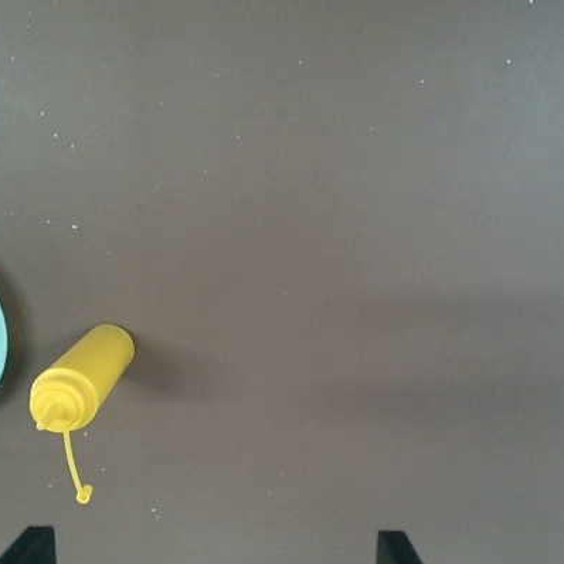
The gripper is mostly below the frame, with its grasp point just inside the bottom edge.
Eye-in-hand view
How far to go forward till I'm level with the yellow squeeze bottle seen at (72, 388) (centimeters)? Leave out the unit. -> 21.5
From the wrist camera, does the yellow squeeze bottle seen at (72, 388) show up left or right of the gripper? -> left
